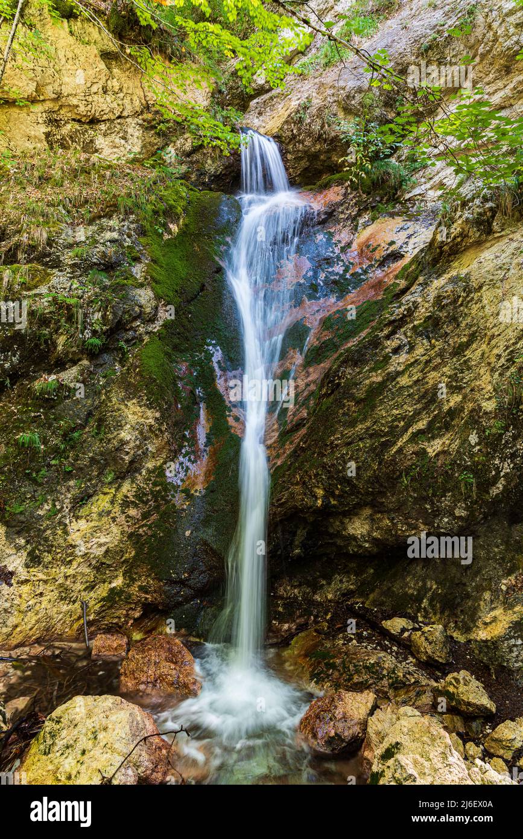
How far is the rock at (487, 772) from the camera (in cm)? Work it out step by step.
Endpoints: (470, 763), (515, 784)
Real size ≈ 34.6 cm
Size in pixels = √((515 - 470)² + (784 - 763)²) = 50 px
Focal length ≈ 380 px
Distance = focal length · real size / size in pixels = 380 · 34.6 / 50 = 263.0 cm
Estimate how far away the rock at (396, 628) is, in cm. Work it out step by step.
Endpoints: (381, 622), (412, 630)
Real size ≈ 37.1 cm
Size in pixels = √((412 - 381)² + (630 - 622)²) = 32 px
Distance = focal length · real size / size in pixels = 380 · 37.1 / 32 = 440.6 cm
